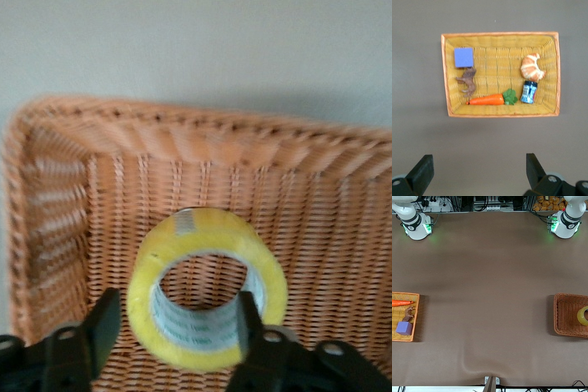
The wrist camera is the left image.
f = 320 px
**Determine the axial distance between the fingertips and the tape located at [208, 251]. No need to be exact. Say it as you would aloud.**
five centimetres

**in my own camera frame should I move up or down so I'm pointing straight at the tape located at [208, 251]**
up

**Test item: indicate whether the tape located at [208, 251] is located left or right of the gripper.**
right

